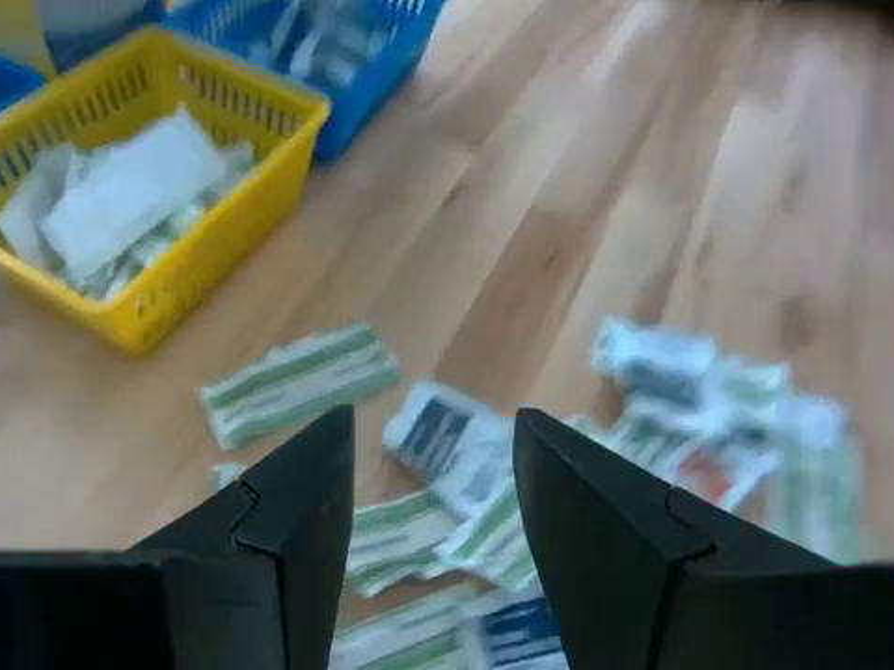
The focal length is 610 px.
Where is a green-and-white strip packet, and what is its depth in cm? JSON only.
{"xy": [330, 369], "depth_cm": 26.9}
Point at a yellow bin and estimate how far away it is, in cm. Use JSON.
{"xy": [155, 71], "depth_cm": 31.6}
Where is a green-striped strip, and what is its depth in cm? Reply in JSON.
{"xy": [358, 337], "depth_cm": 27.8}
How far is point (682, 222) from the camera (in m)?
0.352
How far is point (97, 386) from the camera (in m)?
0.257
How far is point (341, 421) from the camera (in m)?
0.099
